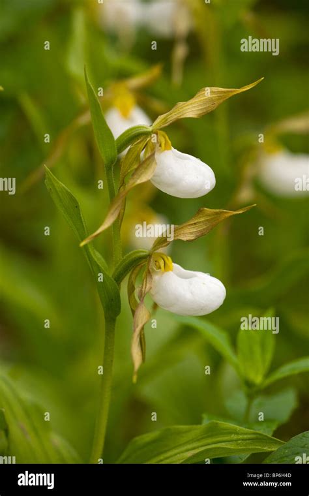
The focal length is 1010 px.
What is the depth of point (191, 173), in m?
0.291
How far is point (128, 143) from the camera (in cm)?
29.7
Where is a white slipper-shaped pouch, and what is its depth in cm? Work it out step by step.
Position in the image: (186, 292)
Endpoints: (151, 286), (224, 297)
Size in pixels = √((224 - 151)² + (297 - 286)²) = 74 px
Real size ≈ 2.2 cm
Depth = focal length · real size / size in pixels = 1010 · 2.2 / 74 = 30.0 cm
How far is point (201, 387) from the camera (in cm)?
45.7
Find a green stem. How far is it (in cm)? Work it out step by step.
Position in the image: (108, 347)
Endpoints: (95, 462), (111, 167)
Size in pixels = √((111 - 95)² + (462 - 167)²) = 295 px
Real size ≈ 9.1 cm
Depth = focal length · real size / size in pixels = 1010 · 9.1 / 295 = 31.2 cm
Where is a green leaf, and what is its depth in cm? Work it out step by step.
Position in the image: (196, 444)
Endpoints: (124, 450), (281, 441)
Size in pixels = √((281 - 124)² + (450 - 441)²) = 157 px
Real size ≈ 4.8 cm
Depth = focal length · real size / size in pixels = 1010 · 4.8 / 157 = 30.9 cm
